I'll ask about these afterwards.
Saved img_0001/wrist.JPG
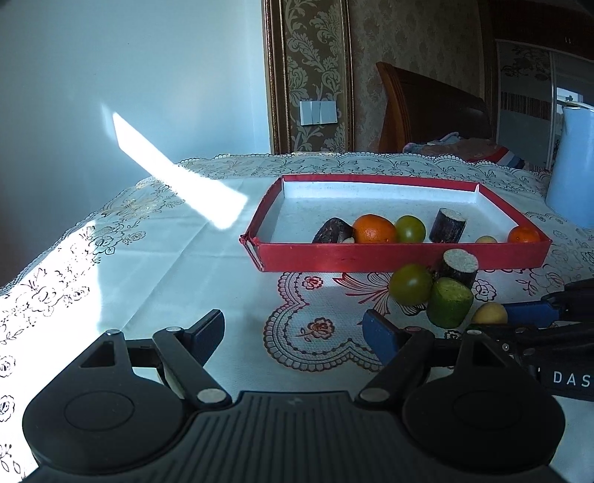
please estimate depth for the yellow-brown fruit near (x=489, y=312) 14.9 cm
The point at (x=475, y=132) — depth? 175.9 cm
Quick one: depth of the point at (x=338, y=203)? 37.1 cm
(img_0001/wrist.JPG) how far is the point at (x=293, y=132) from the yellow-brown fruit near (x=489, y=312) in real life 89.3 cm
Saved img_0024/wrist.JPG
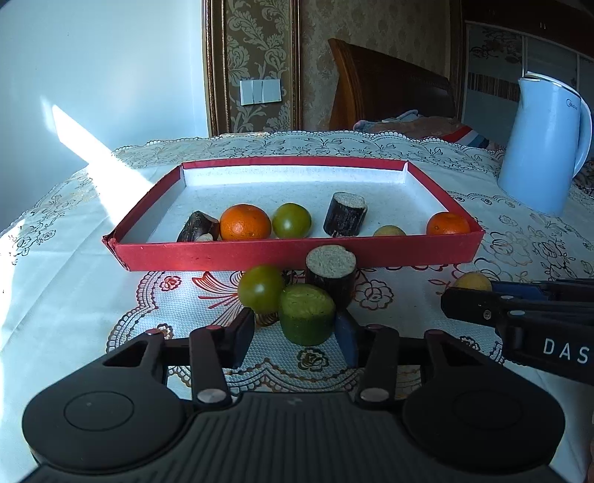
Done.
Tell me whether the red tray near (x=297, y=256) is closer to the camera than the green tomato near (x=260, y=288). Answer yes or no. no
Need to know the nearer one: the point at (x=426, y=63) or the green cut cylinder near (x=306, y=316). the green cut cylinder near (x=306, y=316)
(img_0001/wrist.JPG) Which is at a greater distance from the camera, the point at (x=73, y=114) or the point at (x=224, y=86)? the point at (x=224, y=86)
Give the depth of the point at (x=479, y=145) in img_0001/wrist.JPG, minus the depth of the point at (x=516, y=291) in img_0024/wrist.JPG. 124.4 cm
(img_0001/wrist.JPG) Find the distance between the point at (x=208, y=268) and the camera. 25.2 cm
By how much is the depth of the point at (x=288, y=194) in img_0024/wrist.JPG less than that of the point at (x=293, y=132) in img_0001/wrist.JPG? 58.4 cm
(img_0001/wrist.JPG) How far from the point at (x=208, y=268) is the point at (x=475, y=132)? 237.2 cm
